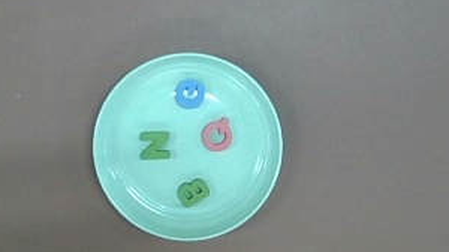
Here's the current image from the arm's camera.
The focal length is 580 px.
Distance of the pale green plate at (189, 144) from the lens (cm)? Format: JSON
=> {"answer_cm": 62.7}
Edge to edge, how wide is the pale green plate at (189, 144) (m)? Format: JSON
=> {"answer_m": 0.199}
